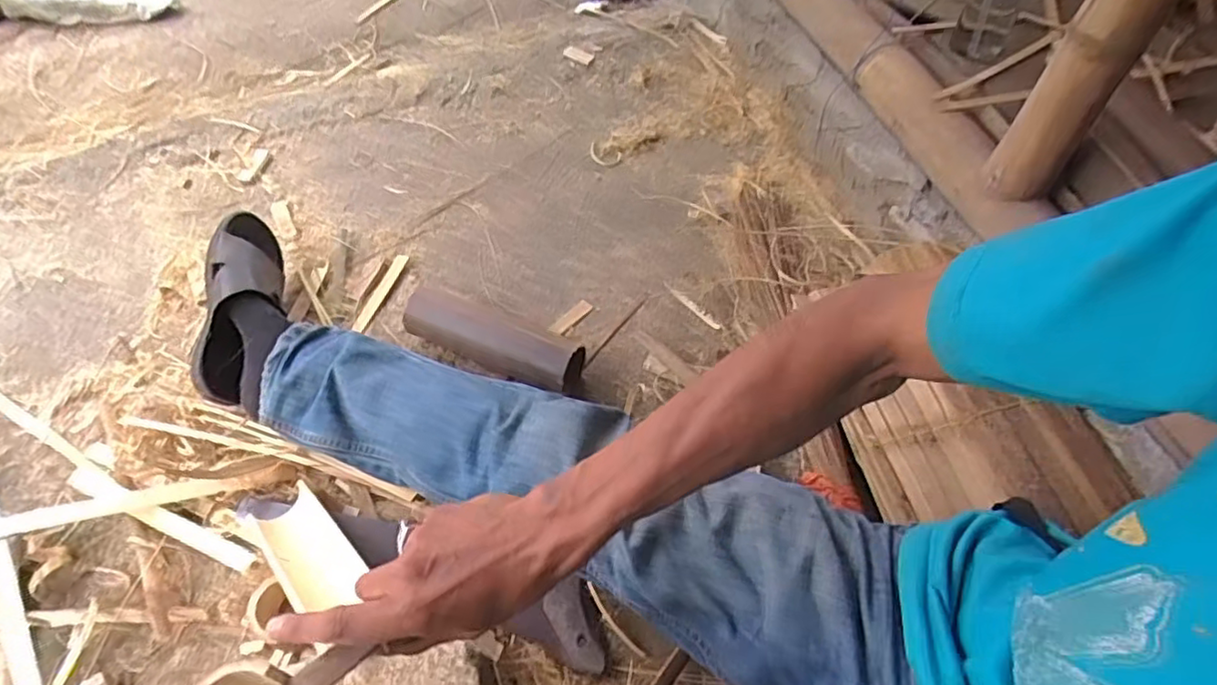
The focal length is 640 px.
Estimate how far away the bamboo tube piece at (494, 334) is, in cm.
84.6
